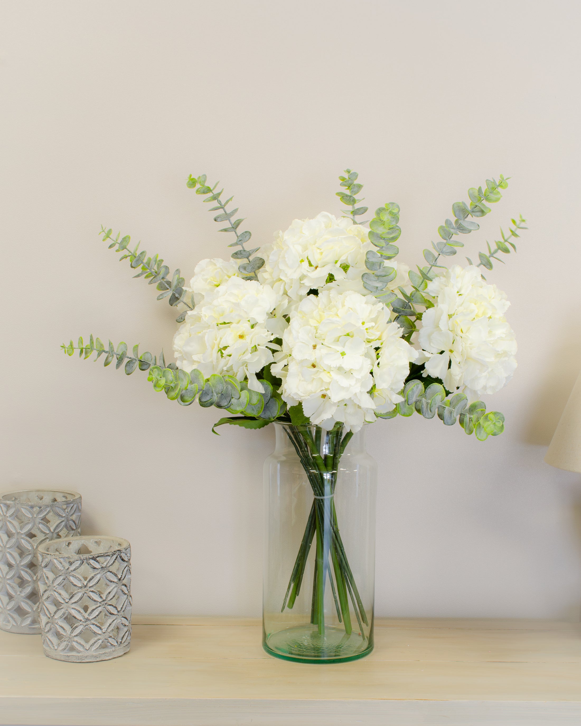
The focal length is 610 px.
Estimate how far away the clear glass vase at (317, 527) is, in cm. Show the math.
Opposite edges: (320, 426), (318, 662)
Real span ≈ 34.2 cm
Span in the image = √((320 - 318)² + (662 - 426)²) = 236 px
Depth = focal length × real span / span in the image = 610 × 34.2 / 236 = 88.4 cm
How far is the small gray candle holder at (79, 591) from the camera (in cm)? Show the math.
Opposite edges: (84, 536), (84, 661)
Real span ≈ 17.6 cm
Span in the image = 661 - 536 = 125 px
Depth = focal length × real span / span in the image = 610 × 17.6 / 125 = 85.9 cm
